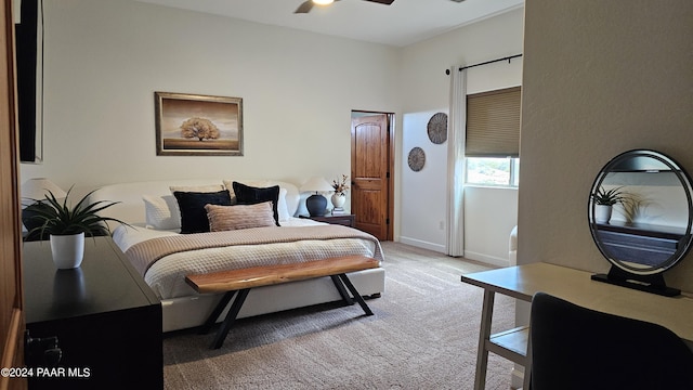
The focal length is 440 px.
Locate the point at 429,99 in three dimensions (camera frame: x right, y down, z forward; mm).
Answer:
(1157, -1338, 6188)

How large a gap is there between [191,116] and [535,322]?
15.3ft

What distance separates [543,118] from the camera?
2.35m

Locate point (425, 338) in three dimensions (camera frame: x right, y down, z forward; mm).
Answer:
(563, 1029, 3180)

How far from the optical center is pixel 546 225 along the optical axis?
235 centimetres

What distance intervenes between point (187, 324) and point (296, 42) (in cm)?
397

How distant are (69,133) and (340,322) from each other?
3.43 metres

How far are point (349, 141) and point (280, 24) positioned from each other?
181 cm

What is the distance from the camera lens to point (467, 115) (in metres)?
5.67

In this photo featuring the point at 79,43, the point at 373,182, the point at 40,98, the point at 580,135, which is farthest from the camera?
the point at 373,182

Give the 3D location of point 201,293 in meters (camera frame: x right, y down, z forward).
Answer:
(-0.94, 0.64, 2.88)

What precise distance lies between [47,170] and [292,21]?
3184mm

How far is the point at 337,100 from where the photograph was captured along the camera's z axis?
6.21 m

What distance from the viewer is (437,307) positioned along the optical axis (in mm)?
3861

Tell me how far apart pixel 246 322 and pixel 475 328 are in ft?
5.82

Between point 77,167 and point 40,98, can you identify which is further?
point 77,167

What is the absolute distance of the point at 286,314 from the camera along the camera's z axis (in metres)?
3.64

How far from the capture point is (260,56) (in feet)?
18.3

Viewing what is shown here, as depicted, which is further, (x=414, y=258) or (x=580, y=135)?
(x=414, y=258)

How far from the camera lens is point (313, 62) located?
5977 mm

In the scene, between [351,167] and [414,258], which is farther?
[351,167]

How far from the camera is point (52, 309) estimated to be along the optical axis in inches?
46.6

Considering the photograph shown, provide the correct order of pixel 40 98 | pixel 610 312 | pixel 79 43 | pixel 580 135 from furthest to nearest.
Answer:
pixel 79 43, pixel 40 98, pixel 580 135, pixel 610 312
